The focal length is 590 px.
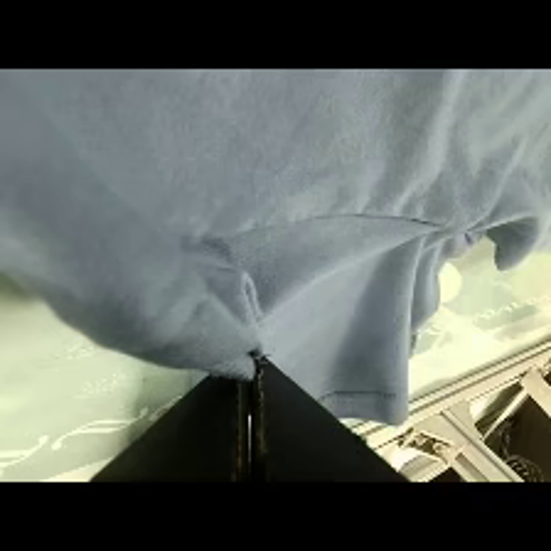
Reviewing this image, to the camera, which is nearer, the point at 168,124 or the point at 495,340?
the point at 168,124

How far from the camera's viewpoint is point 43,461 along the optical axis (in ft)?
0.603

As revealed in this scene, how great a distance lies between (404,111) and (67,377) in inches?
4.74

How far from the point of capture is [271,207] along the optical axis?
158 mm

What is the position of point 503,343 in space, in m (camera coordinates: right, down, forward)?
(0.184, 0.043, 0.441)

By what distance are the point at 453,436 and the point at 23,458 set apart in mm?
285

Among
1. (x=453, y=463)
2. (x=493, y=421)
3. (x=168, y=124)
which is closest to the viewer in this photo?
(x=168, y=124)

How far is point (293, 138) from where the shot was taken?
0.492 ft

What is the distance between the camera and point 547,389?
54.0 cm

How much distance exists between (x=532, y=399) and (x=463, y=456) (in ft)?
0.800

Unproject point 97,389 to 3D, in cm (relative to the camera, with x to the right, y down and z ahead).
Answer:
(-4.8, 3.2, 17.7)

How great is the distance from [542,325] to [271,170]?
1.346ft

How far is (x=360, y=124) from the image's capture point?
0.528 ft

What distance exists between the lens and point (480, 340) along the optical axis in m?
0.401

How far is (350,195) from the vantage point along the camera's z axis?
6.84 inches

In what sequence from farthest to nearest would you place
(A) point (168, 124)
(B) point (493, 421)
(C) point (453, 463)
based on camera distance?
(B) point (493, 421), (C) point (453, 463), (A) point (168, 124)

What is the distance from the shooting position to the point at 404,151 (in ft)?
0.572

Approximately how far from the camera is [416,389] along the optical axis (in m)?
0.376

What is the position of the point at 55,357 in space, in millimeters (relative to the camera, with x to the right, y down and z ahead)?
(-53, 19, 157)

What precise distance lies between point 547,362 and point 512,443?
4.28 inches

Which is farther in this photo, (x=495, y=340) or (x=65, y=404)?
(x=495, y=340)
